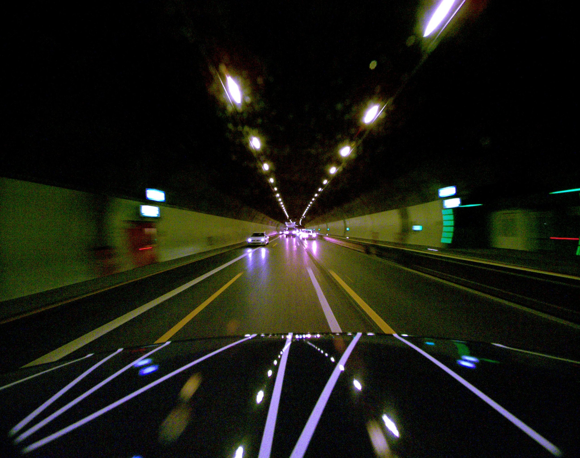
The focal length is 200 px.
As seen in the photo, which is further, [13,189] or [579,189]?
[579,189]

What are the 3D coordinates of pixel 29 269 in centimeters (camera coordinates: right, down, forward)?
(-705, 102, 548)

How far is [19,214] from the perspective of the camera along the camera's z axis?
5308 mm

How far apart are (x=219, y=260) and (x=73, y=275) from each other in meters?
6.00

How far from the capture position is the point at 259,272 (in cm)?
814

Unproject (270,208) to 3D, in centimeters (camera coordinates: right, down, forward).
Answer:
(-422, -466, 4094)

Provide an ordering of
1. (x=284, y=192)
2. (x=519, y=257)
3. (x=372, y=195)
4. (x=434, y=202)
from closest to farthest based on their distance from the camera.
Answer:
(x=519, y=257) < (x=434, y=202) < (x=372, y=195) < (x=284, y=192)

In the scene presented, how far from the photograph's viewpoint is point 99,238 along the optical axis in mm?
7419

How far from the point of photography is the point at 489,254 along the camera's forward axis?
1018 centimetres

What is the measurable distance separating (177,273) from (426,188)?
597 inches

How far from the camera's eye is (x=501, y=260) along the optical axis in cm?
868

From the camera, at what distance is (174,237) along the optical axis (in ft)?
40.4

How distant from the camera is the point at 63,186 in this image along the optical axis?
610 cm

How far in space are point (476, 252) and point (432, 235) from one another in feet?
10.9

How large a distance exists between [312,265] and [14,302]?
28.9 ft

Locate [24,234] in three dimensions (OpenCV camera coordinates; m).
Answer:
(-7.13, 0.09, 5.45)

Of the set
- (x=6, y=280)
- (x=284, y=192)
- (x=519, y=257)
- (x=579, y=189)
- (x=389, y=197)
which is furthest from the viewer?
(x=284, y=192)

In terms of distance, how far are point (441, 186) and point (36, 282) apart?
1778 cm

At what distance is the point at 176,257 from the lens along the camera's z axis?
12160 millimetres

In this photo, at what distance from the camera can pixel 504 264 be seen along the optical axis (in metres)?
8.00

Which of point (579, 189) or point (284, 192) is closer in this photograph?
point (579, 189)

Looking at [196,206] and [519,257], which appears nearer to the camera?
[519,257]

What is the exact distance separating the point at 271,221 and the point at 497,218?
5106 cm
